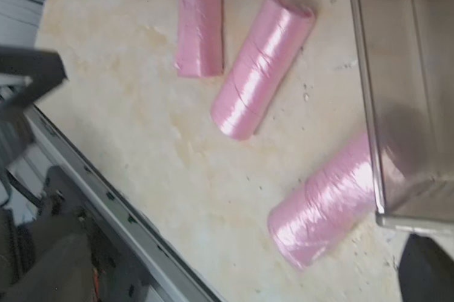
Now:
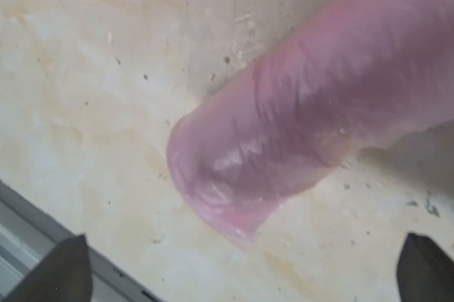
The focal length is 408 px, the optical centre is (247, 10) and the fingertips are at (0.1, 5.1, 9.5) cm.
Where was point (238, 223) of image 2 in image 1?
[298, 256]
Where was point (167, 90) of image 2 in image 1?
[270, 195]
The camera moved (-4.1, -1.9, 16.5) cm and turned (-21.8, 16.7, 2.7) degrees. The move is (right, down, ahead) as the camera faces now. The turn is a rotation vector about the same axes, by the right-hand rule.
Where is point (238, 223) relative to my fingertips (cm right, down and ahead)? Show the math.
In image 1: (298, 256)
Lens distortion: small, but non-square pixels can throw off triangulation
Depth by eye ≈ 11.5 cm
Right of the camera ≈ -0.3 cm
Down from the camera ≈ 5.6 cm
Offset = (right, down, depth) − fingertips = (-0.3, 5.6, 11.5) − (0.1, 5.1, 9.5) = (-0.4, 0.5, 2.0) cm
If I closed now, would that point be between the fingertips? no
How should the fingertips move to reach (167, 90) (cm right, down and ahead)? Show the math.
In image 1: (270, 195)
Lens distortion: small, but non-square pixels can throw off triangulation
Depth by eye ≈ 14.7 cm
Right of the camera ≈ -2.9 cm
Down from the camera ≈ 2.7 cm
Offset = (right, down, depth) − fingertips = (-2.9, 2.7, 14.7) − (0.1, 5.1, 9.5) = (-3.0, -2.4, 5.2) cm
If I closed now, would that point be between the fingertips? no
